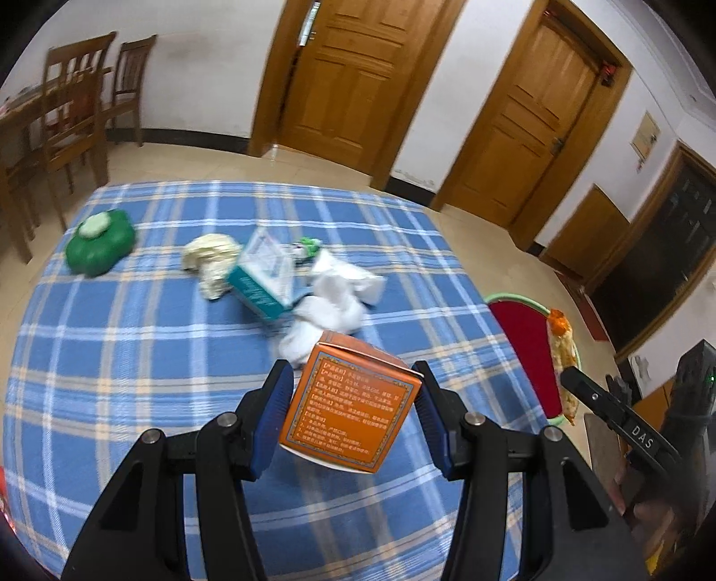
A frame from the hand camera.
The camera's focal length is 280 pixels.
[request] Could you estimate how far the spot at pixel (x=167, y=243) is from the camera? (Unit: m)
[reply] 0.248 metres
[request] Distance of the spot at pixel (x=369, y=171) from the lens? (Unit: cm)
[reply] 191.6 centimetres
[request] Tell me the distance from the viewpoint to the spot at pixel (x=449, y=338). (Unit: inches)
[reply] 11.0 inches
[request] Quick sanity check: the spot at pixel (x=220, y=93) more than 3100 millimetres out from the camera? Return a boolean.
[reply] false
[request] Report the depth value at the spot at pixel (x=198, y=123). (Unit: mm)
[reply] 1434 millimetres
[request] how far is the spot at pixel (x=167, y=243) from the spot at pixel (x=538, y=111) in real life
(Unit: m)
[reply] 2.345 metres
